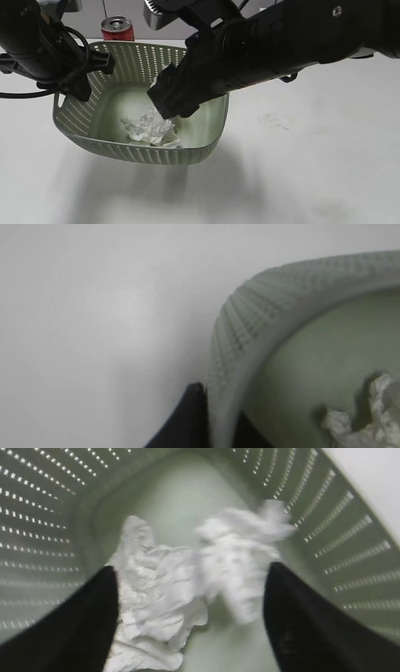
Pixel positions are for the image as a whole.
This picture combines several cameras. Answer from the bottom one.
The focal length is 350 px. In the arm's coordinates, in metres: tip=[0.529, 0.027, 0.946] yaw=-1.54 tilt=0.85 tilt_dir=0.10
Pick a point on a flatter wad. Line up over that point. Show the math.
Flatter wad: pixel (147, 598)
Going straight down, the gripper lands at: (205, 641)
Error right in the picture ≈ -0.046 m
Error up in the picture ≈ 0.031 m
Picture right, in the arm's axes = (cos(yaw), sin(yaw)) = (cos(-1.54), sin(-1.54)) = (0.031, -1.000)
Picture up, in the arm's axes = (-sin(yaw), cos(yaw)) = (1.000, 0.031)
Move = error right * picture right + error up * picture up = -0.046 * (0.031, -1.000) + 0.031 * (1.000, 0.031) = (0.030, 0.047) m
Goal = tip + move = (0.529, 0.027) + (0.030, 0.047) = (0.559, 0.074) m
Distance to move = sqrt(0.030^2 + 0.047^2) = 0.056 m
Lined up to begin with (within 0.02 m)? 0.056 >= 0.02, so no
